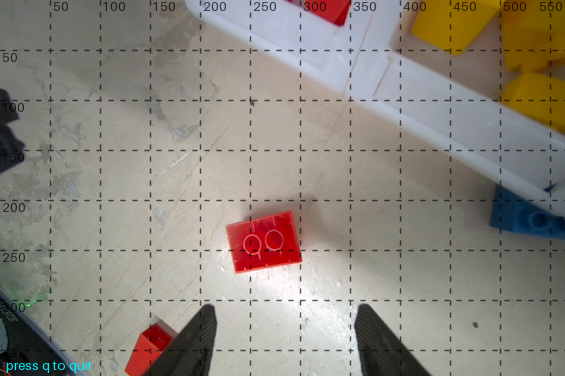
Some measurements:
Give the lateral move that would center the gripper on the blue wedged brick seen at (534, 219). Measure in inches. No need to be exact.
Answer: right: 5
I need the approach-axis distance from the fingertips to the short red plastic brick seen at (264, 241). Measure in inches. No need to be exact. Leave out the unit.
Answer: 2
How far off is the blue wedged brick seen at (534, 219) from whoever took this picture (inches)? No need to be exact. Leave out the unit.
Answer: 5
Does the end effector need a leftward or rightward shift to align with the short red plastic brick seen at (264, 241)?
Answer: left
